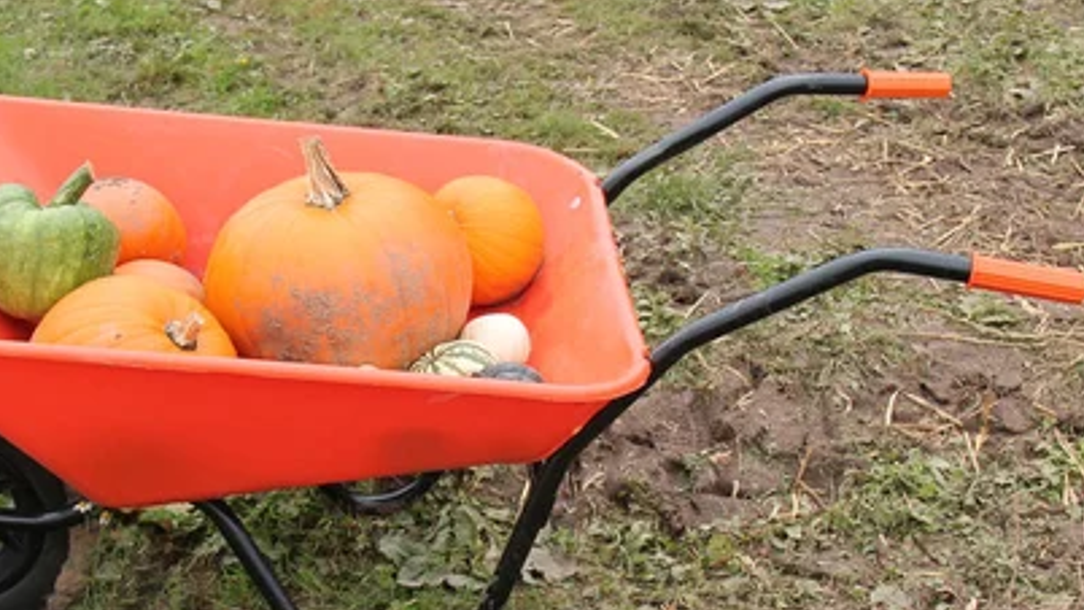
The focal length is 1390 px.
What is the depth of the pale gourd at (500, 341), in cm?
250.4
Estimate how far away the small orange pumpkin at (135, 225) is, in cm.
256.4
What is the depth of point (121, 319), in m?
2.21
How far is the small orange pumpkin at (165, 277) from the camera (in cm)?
248.4
